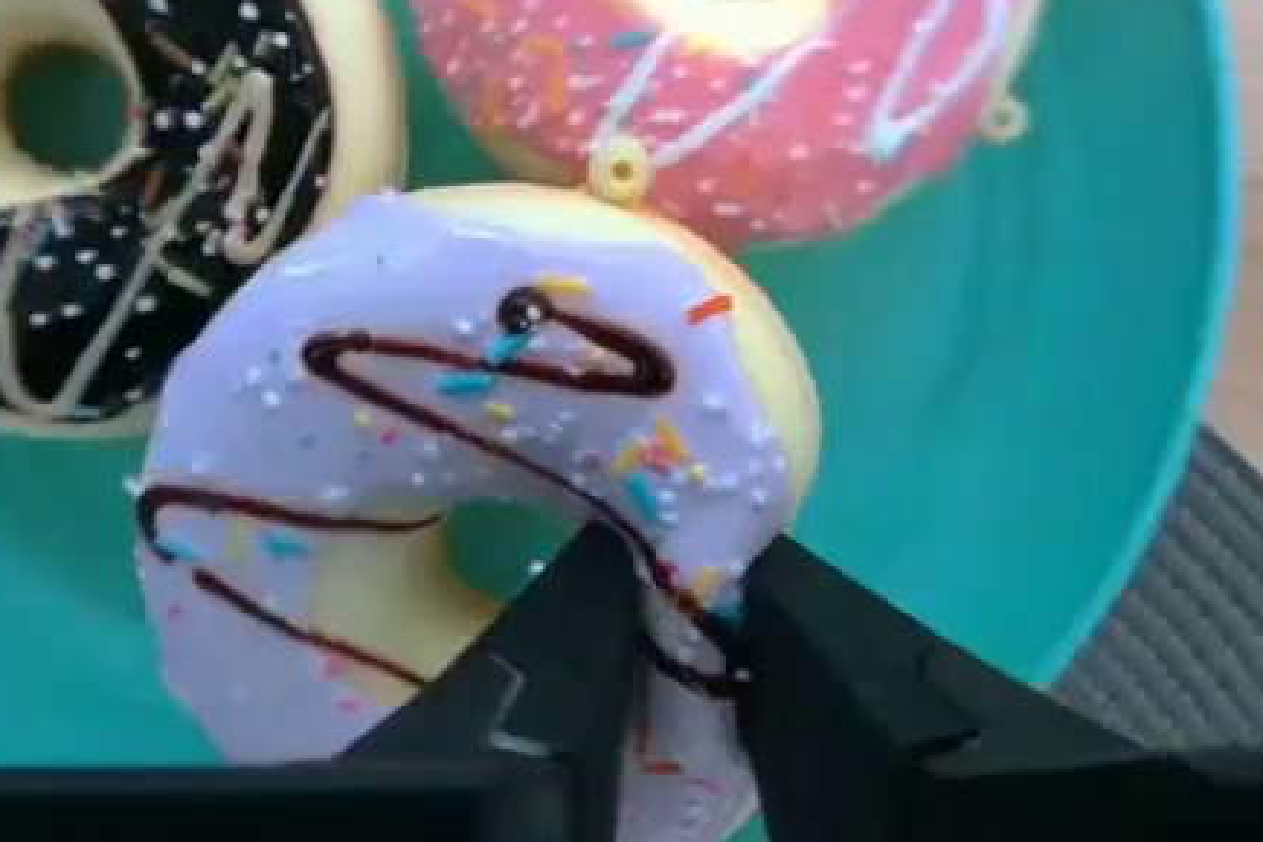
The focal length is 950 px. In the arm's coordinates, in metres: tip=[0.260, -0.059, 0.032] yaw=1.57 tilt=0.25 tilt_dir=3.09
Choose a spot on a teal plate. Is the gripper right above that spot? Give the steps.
Teal plate: pixel (1101, 445)
Where the gripper would land: (691, 574)
Offset right in the image ≈ 0.065 m
Offset up in the image ≈ 0.011 m
Image right, in the arm's axes = (cos(yaw), sin(yaw)) = (cos(1.57), sin(1.57)) = (0.001, 1.000)
Image up, in the arm's axes = (-sin(yaw), cos(yaw)) = (-1.000, 0.001)
Move = offset right × image right + offset up × image up = 0.065 × (0.001, 1.000) + 0.011 × (-1.000, 0.001) = (-0.011, 0.065) m
New position = tip + move = (0.260, -0.059) + (-0.011, 0.065) = (0.249, 0.006) m
Distance to move = √((-0.011)² + 0.065²) = 0.066 m
Lined up (within 0.02 m)? 0.066 ≥ 0.02, so no
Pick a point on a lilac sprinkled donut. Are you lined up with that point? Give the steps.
Lilac sprinkled donut: pixel (480, 486)
Where the gripper would land: (691, 574)
Offset right in the image ≈ -0.023 m
Offset up in the image ≈ 0.012 m
Image right, in the arm's axes = (cos(yaw), sin(yaw)) = (cos(1.57), sin(1.57)) = (0.001, 1.000)
Image up, in the arm's axes = (-sin(yaw), cos(yaw)) = (-1.000, 0.001)
Move = offset right × image right + offset up × image up = -0.023 × (0.001, 1.000) + 0.012 × (-1.000, 0.001) = (-0.012, -0.023) m
New position = tip + move = (0.260, -0.059) + (-0.012, -0.023) = (0.248, -0.082) m
Distance to move = √((-0.012)² + (-0.023)²) = 0.026 m
Lined up (within 0.02 m)? 0.026 ≥ 0.02, so no
